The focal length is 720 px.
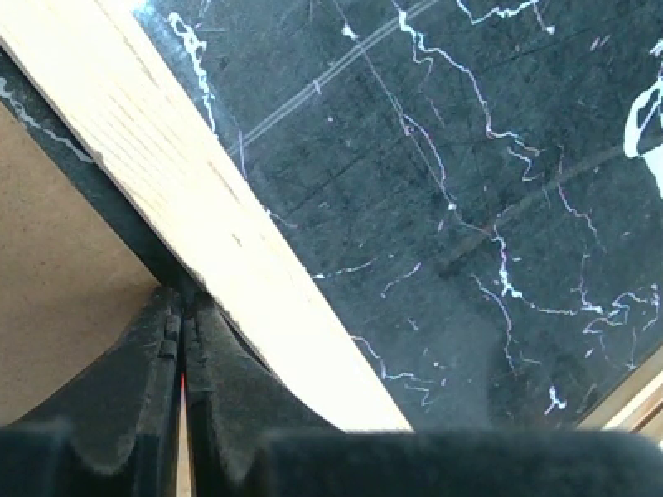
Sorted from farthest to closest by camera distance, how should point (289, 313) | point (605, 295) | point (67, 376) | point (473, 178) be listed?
point (605, 295)
point (473, 178)
point (289, 313)
point (67, 376)

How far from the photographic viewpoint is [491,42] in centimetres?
17.1

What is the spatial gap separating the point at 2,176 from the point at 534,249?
0.503ft

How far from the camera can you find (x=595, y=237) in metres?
0.23

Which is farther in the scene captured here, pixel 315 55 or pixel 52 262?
pixel 315 55

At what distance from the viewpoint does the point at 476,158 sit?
0.610 feet

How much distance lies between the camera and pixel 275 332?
0.16m

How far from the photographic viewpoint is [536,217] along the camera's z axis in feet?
0.69

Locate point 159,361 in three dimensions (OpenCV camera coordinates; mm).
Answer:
(-24, 16, 99)

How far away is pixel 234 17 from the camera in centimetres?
13.0

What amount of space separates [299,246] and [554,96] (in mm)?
79

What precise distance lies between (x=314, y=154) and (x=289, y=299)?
0.03 m

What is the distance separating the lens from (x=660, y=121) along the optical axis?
224 mm

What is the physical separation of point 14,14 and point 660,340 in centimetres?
25.6

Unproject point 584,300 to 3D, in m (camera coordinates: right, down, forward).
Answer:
(0.077, 0.016, 0.245)

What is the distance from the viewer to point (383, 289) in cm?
18.8

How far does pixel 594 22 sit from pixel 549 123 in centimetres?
2.6

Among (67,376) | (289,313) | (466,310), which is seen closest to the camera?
(67,376)

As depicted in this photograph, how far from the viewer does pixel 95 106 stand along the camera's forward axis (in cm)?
11.6

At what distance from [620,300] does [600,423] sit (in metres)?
0.05

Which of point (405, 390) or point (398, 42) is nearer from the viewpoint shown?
point (398, 42)

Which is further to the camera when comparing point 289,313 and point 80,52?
point 289,313

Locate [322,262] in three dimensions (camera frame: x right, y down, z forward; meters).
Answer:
(-0.003, 0.003, 0.171)
